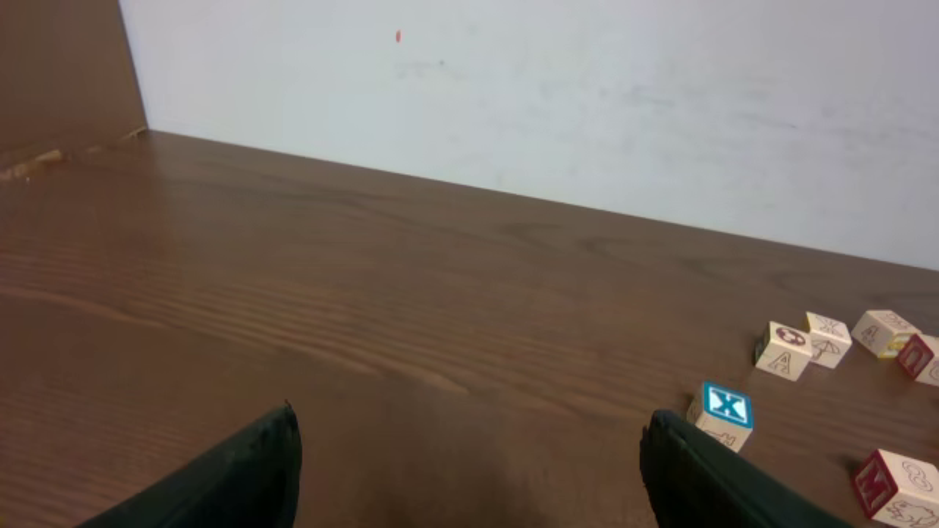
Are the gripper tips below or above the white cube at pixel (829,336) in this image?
below

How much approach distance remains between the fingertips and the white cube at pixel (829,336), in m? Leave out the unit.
0.243

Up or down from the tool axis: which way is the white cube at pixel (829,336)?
down

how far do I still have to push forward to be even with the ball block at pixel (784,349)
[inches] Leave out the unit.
8.9

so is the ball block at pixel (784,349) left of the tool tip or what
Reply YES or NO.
NO

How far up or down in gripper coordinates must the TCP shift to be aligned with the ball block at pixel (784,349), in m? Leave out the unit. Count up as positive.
-0.145

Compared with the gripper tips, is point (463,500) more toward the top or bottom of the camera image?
bottom

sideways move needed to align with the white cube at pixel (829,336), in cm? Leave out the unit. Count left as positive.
-28.5

